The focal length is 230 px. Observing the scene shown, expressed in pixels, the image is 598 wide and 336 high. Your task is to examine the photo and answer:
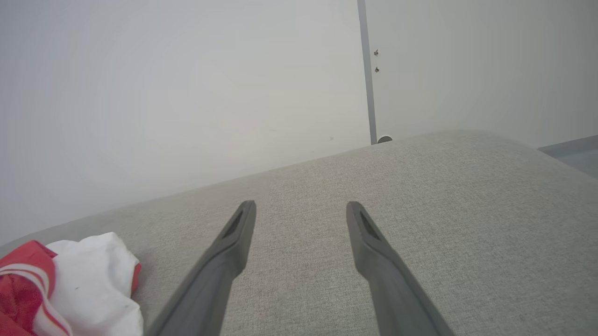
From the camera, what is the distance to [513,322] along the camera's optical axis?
14.1cm

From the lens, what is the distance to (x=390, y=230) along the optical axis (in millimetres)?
224

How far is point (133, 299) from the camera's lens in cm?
22.1

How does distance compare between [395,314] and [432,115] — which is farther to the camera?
[432,115]

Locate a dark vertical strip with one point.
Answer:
(368, 69)

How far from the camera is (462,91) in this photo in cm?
57.8

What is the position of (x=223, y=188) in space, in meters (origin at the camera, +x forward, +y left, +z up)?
(0.389, 0.128, -0.036)

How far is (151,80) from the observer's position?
49.2 centimetres

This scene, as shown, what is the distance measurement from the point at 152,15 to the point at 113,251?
45.1 cm

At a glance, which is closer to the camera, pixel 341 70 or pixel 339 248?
pixel 339 248

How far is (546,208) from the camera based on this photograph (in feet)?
0.678

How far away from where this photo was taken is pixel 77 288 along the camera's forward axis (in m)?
0.187

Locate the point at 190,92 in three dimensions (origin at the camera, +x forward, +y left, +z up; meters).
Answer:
(0.513, 0.241, 0.167)

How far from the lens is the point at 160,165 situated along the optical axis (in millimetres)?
588

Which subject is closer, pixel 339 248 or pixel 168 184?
pixel 339 248

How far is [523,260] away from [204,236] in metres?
0.309

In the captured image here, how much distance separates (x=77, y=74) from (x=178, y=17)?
0.255 m

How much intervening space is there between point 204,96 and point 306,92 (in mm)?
235
